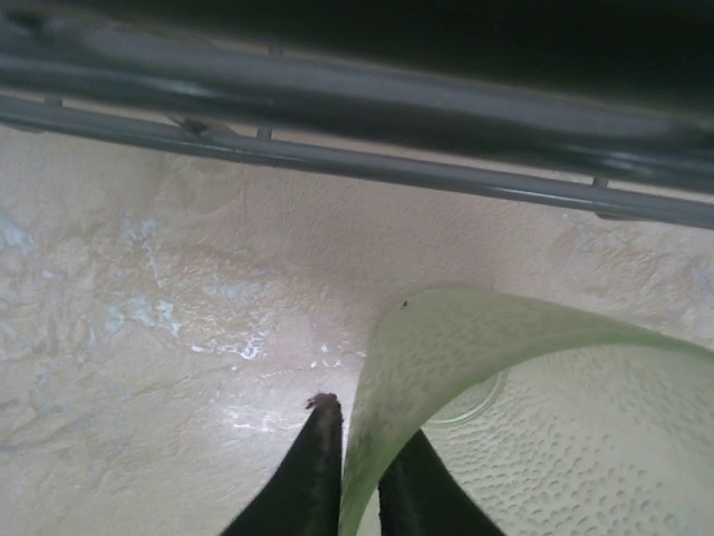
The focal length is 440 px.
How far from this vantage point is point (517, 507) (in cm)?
12.0

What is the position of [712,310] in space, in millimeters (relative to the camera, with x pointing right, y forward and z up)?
(149, 179, -19)

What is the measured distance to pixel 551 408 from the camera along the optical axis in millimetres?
131

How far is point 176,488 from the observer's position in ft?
0.589

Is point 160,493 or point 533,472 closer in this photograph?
point 533,472

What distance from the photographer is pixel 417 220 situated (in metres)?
0.172

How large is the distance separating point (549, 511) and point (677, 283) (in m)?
0.118

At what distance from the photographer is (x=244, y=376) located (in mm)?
176

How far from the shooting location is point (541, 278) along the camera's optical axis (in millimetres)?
175

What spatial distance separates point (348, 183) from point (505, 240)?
0.067 m

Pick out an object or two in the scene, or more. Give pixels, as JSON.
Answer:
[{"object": "yellow-green cup", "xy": [415, 370]}]

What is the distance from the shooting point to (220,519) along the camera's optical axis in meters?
0.181

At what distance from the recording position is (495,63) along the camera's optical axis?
0.451ft

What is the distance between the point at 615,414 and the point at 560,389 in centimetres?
1.8

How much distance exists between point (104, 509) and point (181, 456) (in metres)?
0.040

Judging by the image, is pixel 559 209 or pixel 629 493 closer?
pixel 629 493

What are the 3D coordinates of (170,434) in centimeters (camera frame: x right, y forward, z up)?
(-7.5, 17.7, -7.0)
